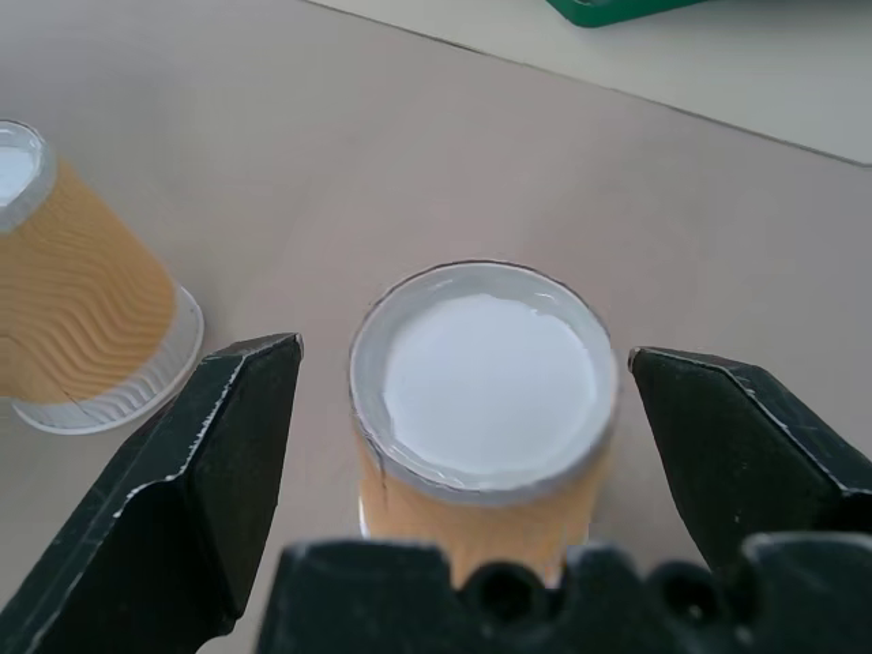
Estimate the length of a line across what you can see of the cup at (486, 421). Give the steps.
Physical span ≈ 4.8 cm
Edge pixels: (356, 426), (612, 418)
Span in the image = √((612 − 356)² + (426 − 418)²) = 256 px
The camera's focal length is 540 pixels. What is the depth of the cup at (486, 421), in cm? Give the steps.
Distance = focal length × physical span / span in the image = 540 × 4.8 / 256 = 10.1 cm
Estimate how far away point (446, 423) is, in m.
0.100
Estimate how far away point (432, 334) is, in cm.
11.2
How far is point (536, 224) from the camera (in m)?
0.249
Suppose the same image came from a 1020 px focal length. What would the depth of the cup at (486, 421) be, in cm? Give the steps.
Distance = focal length × physical span / span in the image = 1020 × 4.8 / 256 = 19.1 cm
